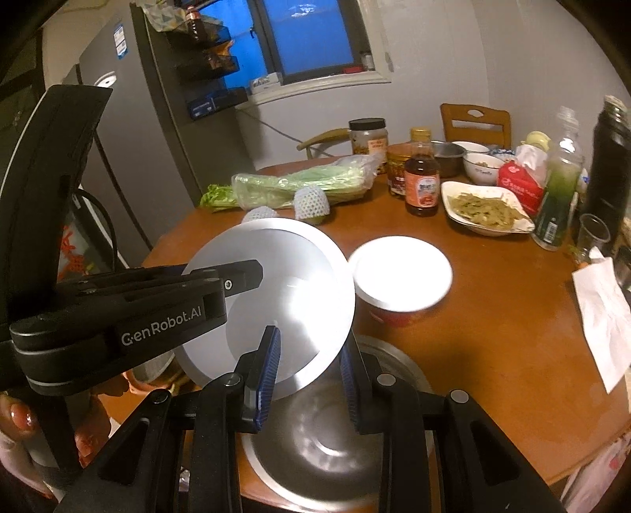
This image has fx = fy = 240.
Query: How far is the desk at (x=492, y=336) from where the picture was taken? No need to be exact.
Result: I'd say 20 centimetres.
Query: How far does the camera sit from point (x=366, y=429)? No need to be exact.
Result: It's 6 centimetres away.
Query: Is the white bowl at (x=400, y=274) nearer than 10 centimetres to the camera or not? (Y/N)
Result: N
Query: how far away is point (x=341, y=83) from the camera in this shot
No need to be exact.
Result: It's roughly 104 centimetres from the lens.
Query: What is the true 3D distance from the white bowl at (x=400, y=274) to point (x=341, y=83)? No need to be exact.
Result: approx 129 centimetres
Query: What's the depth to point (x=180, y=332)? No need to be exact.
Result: It's roughly 7 centimetres from the lens.
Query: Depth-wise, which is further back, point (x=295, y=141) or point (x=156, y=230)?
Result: Point (x=295, y=141) is further.
